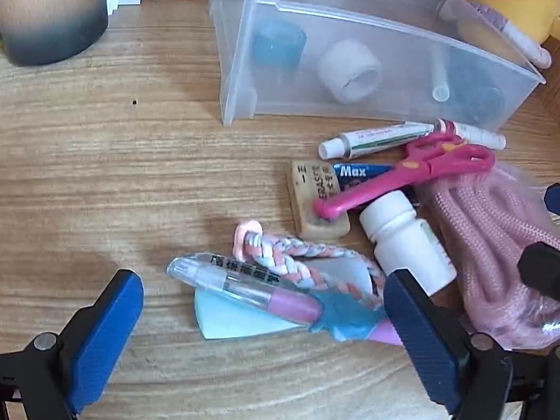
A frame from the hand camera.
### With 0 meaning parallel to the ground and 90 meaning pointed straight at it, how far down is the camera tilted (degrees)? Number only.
56

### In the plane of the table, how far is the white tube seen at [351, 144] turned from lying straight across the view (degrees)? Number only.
24

